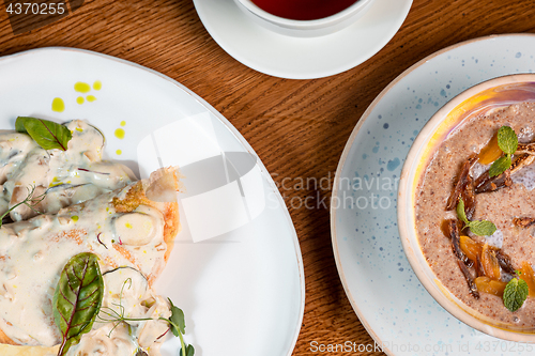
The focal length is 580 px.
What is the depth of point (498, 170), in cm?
35.4
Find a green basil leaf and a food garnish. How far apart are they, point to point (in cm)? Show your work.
Green basil leaf: at (77, 298), depth ≈ 38.1 cm
Food garnish: at (44, 133), depth ≈ 39.0 cm
Difference across the image ≈ 11.2 cm
Depth difference = 39.0 − 38.1 = 0.9 cm
Distance = √(difference across the image² + depth difference²) = √(11.2² + 0.9²) = 11.2 cm
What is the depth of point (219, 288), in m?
0.418
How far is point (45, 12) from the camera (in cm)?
40.8
